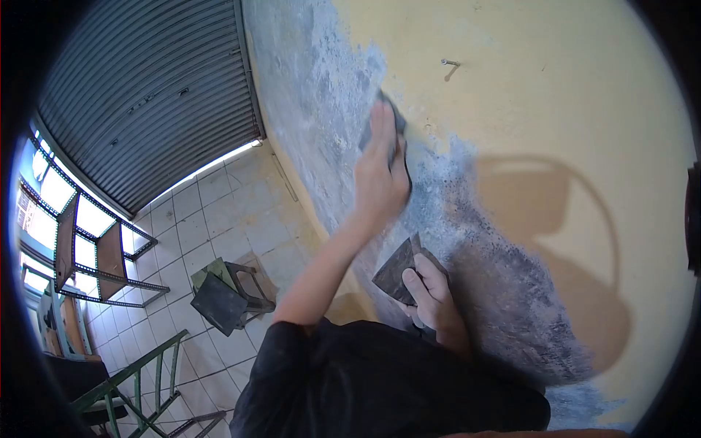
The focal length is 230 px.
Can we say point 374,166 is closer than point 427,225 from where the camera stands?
Yes

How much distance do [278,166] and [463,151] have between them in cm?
177.0

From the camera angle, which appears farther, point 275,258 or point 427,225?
point 275,258

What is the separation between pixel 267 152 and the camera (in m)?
1.80

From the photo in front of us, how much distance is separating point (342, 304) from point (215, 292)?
2.551 feet

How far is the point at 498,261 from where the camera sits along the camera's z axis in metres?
0.22

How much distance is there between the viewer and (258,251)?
1477 mm

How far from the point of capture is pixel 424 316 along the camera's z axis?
286 millimetres

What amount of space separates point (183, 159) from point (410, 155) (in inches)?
75.91

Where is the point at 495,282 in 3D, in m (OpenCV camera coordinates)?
(0.169, 0.078, 0.236)

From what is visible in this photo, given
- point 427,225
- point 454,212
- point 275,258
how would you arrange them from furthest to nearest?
point 275,258 → point 427,225 → point 454,212

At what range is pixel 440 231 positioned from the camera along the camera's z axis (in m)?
0.31

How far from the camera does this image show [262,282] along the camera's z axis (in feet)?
4.51

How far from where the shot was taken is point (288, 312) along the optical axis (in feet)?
1.08

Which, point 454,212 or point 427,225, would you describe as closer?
point 454,212

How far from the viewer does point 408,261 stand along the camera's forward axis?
0.29 meters

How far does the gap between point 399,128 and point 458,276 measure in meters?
0.23

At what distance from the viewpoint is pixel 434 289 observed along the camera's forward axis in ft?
0.94

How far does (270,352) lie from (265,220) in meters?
1.45

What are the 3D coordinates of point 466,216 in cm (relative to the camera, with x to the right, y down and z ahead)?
(12.6, -0.4, 24.4)

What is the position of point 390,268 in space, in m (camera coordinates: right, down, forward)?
(0.037, 0.059, 0.266)

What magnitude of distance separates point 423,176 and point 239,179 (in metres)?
1.79

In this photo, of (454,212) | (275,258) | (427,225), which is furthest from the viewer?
(275,258)
